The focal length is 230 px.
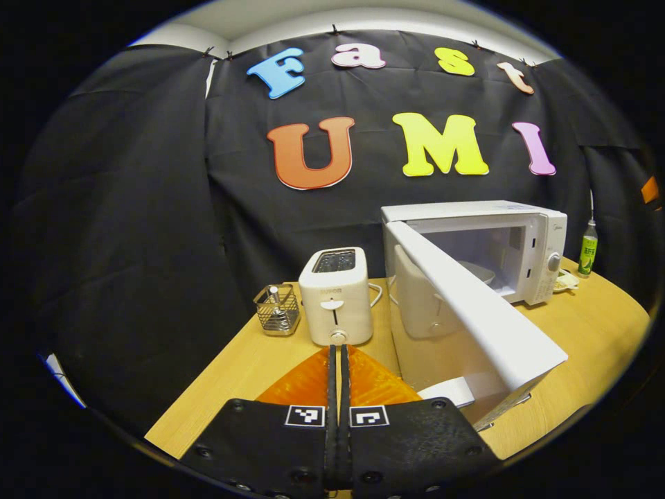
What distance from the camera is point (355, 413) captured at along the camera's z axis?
0.196ft

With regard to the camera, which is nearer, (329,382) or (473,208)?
(329,382)

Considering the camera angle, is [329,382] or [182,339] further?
[182,339]

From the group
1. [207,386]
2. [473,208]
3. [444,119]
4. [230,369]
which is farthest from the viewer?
[444,119]

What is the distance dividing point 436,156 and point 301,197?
1.641 ft

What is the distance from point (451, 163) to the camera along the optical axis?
2.137 ft

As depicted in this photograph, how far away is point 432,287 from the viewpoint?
129 millimetres

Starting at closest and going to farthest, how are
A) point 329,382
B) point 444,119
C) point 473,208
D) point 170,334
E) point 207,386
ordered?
1. point 329,382
2. point 207,386
3. point 473,208
4. point 170,334
5. point 444,119

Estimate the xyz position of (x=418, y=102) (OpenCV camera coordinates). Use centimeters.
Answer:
(30.6, -62.2, 60.6)

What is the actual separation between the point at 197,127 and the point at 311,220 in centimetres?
62.2

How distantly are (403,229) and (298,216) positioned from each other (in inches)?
19.71

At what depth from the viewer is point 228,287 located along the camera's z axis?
2.451 feet

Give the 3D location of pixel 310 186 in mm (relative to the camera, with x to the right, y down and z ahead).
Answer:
(-74, -238, 704)

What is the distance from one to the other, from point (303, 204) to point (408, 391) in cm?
69.8

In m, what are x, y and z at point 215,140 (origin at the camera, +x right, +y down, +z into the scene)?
(-0.462, -0.479, 0.675)

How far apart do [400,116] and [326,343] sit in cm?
81.5

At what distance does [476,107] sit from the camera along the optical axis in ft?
1.854

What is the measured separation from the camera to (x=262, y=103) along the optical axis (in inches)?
25.30

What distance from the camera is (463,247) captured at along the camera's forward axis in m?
0.514

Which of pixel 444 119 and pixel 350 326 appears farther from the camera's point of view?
pixel 444 119

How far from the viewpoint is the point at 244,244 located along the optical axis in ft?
2.466

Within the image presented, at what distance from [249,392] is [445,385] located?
0.313 meters

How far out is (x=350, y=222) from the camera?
0.721m
